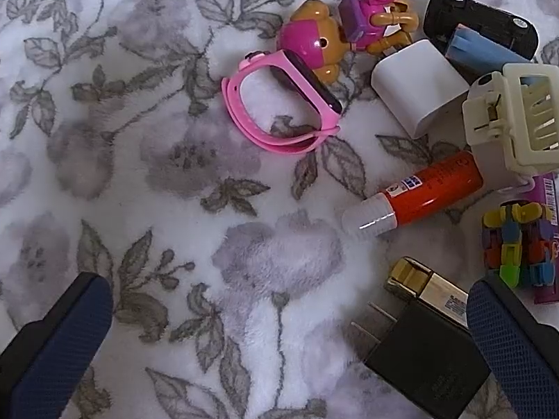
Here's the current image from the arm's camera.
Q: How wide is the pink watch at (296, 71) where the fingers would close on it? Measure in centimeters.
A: Approximately 6.2 cm.
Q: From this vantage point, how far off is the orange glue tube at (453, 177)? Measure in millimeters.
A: Approximately 201 mm.
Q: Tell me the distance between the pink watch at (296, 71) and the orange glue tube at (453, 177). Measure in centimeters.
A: Approximately 9.7 cm.
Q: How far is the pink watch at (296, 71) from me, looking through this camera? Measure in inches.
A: Approximately 8.6 in.
